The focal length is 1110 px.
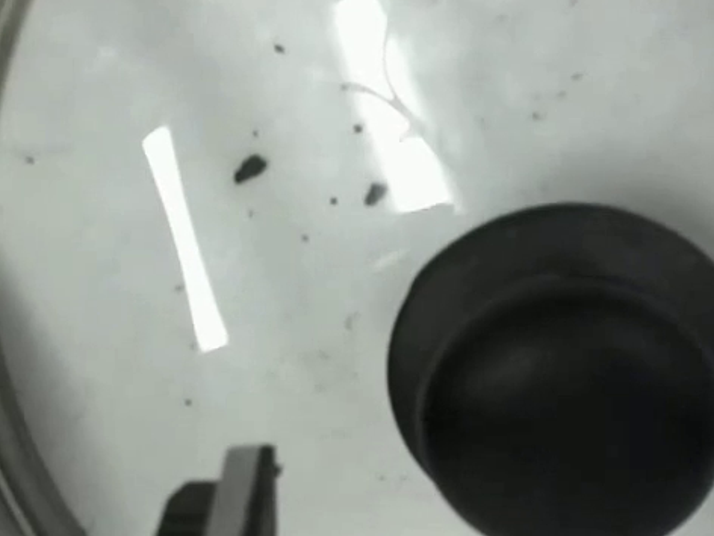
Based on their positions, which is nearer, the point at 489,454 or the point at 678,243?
the point at 489,454

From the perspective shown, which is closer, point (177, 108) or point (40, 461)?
point (177, 108)

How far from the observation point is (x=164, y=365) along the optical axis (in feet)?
0.774

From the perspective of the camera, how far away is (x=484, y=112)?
213mm

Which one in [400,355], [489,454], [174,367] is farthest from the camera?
[174,367]

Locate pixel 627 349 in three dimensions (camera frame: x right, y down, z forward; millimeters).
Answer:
(44, 13, 179)

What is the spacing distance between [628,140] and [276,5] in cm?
7.1

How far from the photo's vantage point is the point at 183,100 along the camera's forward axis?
219 mm

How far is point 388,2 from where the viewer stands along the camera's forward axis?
0.687 ft

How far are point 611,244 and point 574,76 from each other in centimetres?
3.2

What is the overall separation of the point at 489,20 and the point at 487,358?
0.213 feet

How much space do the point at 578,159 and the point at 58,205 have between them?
10.4 centimetres

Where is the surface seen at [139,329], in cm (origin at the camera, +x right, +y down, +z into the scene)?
(-4.6, 1.3, 23.4)

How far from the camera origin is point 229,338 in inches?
9.12

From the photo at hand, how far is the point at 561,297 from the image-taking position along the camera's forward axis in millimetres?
183

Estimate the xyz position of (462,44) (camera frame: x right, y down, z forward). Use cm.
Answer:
(1.9, -4.1, 21.0)

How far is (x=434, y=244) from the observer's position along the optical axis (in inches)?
8.69

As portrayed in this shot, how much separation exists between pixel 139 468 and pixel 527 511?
3.75 inches

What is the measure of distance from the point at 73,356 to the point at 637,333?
0.401 feet

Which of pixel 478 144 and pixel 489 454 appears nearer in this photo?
pixel 489 454

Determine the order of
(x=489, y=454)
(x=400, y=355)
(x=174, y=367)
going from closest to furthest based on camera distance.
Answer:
(x=489, y=454) → (x=400, y=355) → (x=174, y=367)

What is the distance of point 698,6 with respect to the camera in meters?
0.203

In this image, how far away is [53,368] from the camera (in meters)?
0.240
